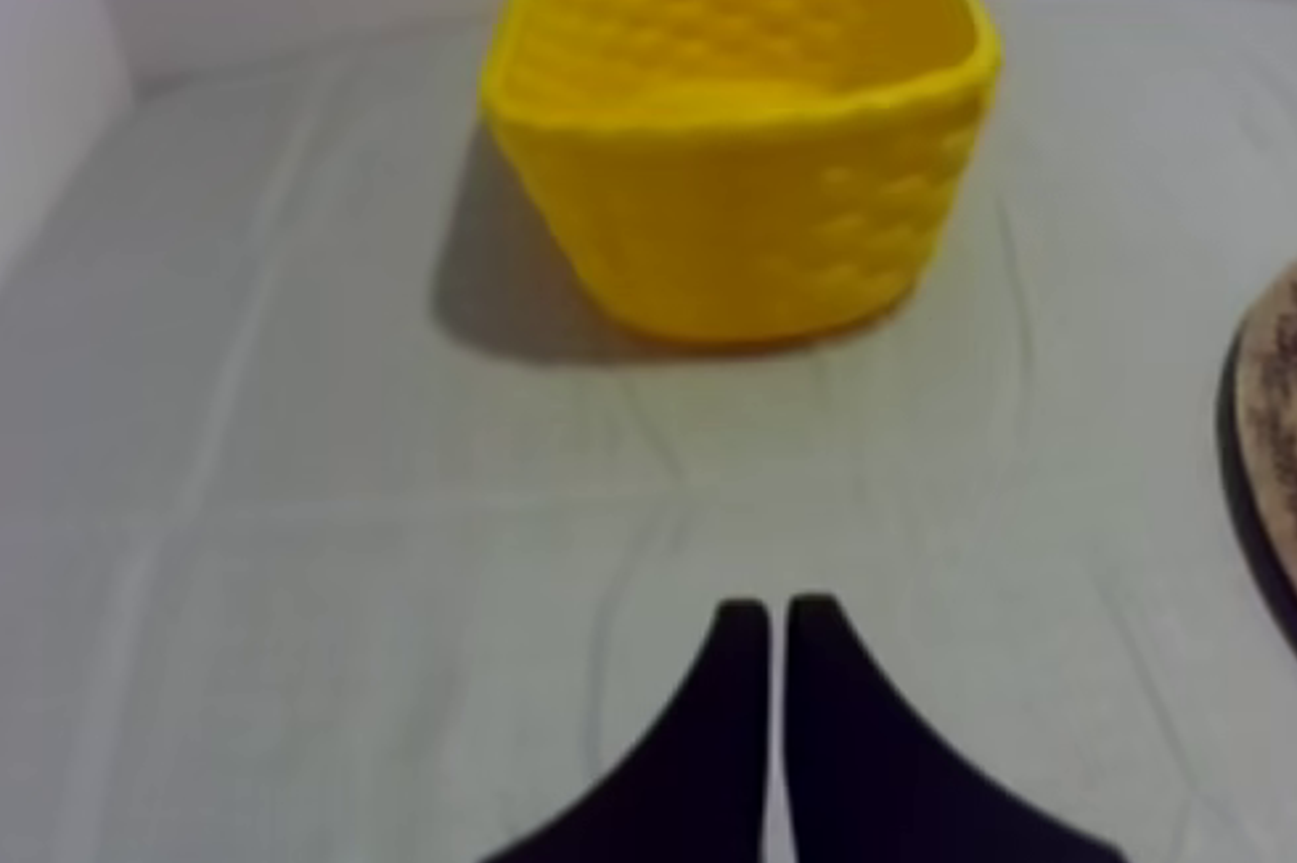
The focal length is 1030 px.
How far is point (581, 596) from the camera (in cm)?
33.7
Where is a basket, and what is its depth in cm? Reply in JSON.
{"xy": [747, 125], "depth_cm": 31.0}
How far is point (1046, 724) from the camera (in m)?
0.296
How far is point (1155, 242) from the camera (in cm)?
45.2
